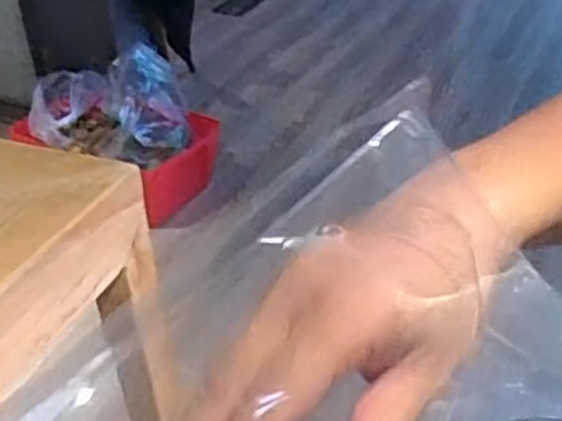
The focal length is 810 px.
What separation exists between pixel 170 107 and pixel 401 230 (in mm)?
1777

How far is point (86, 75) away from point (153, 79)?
0.206m

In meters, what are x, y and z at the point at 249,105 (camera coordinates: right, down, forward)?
(-0.102, -0.347, 2.699)

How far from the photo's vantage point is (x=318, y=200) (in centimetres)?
238.4

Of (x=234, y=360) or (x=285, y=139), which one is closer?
(x=234, y=360)

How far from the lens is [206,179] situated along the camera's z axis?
2169 mm

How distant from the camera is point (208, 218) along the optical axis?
2.131 meters

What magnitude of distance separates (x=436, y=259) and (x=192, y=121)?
73.93 inches

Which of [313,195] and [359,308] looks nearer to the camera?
[359,308]

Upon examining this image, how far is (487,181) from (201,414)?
15.0 centimetres

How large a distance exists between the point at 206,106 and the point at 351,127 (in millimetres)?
499

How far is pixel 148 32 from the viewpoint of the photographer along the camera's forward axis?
8.141 feet

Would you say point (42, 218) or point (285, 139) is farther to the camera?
point (285, 139)

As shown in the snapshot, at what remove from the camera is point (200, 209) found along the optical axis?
6.966ft

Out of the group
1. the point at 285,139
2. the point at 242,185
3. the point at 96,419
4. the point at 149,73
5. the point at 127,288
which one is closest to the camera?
the point at 127,288

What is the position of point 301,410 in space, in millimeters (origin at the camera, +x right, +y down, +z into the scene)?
(7, 66, 265)

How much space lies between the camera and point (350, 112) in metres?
2.932

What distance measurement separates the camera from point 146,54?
2057 millimetres

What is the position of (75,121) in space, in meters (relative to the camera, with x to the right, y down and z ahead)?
(-0.529, -0.230, 2.135)

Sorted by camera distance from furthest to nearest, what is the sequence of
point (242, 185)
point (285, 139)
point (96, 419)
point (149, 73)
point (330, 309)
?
point (285, 139)
point (242, 185)
point (149, 73)
point (96, 419)
point (330, 309)

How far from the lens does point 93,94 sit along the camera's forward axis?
2124 mm

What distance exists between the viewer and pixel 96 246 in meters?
0.767

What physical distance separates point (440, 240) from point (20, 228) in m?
0.506
